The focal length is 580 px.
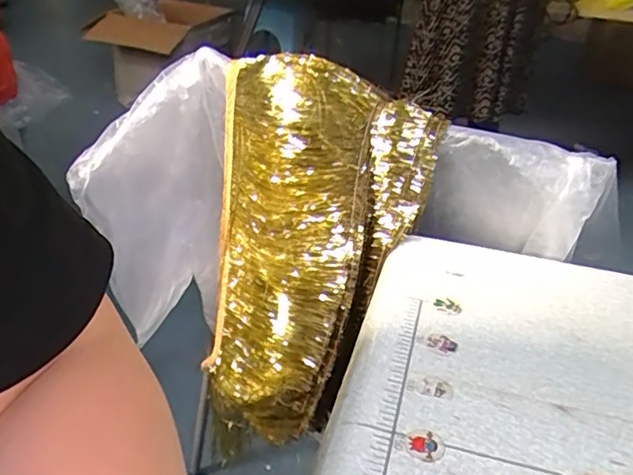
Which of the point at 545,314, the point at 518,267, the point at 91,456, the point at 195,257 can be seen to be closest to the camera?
the point at 91,456

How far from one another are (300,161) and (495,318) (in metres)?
0.24

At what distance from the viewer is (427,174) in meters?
0.55

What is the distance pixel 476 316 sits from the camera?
1.585ft

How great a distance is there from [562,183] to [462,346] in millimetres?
183

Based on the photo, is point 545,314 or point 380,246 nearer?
point 545,314

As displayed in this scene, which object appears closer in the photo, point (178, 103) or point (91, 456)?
point (91, 456)

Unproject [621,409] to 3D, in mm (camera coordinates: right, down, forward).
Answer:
(207, 117, 400)

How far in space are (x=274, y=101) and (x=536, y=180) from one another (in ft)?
0.85

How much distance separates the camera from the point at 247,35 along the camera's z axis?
2.72 meters

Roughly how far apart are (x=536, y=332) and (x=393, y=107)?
0.24 m

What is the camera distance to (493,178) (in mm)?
535

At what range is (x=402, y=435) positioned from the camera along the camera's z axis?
372mm

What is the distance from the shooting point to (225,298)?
74.1 cm

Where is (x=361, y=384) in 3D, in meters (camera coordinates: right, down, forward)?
(0.032, 0.104, 0.412)

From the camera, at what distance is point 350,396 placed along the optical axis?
40.3 centimetres

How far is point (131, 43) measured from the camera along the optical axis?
2.64 m

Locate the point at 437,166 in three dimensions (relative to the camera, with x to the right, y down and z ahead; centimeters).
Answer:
(11.5, -6.7, 55.4)

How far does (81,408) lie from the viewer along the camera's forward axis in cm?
25.1

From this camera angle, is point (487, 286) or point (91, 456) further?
point (487, 286)

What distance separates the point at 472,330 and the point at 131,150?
17.50 inches

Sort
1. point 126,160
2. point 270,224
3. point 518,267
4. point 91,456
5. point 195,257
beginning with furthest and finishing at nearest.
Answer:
point 195,257
point 126,160
point 270,224
point 518,267
point 91,456

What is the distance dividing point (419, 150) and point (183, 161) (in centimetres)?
33.4
